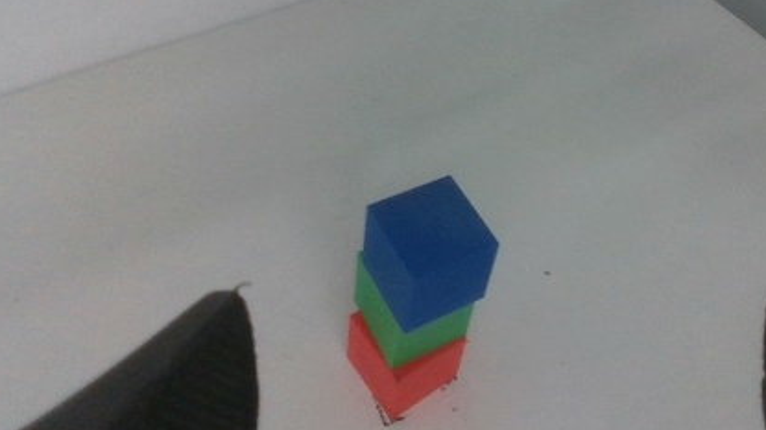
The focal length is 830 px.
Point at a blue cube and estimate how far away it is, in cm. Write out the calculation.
Pixel: (430, 244)
Edge pixels: (401, 194), (459, 309)
Size in pixels = √((459 − 401)² + (309 − 194)²) = 129 px
True size ≈ 6.7 cm
Depth = focal length × true size ÷ size in pixels = 830 × 6.7 ÷ 129 = 43.1 cm
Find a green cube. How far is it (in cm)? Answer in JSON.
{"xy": [401, 344], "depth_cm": 43.8}
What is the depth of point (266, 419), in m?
0.493
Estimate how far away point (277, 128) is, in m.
0.643
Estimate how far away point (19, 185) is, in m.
0.581
